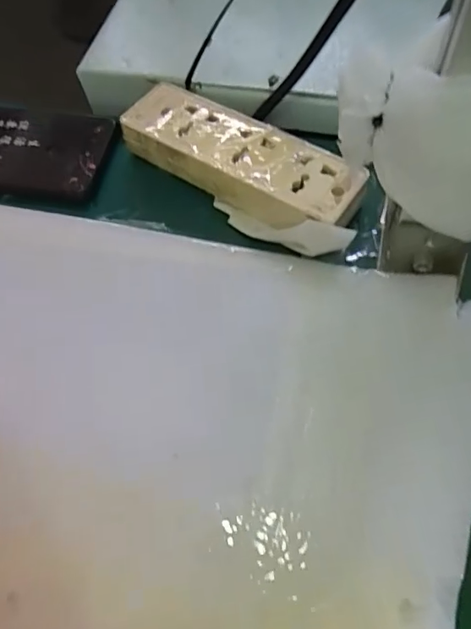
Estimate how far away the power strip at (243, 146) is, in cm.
33.9
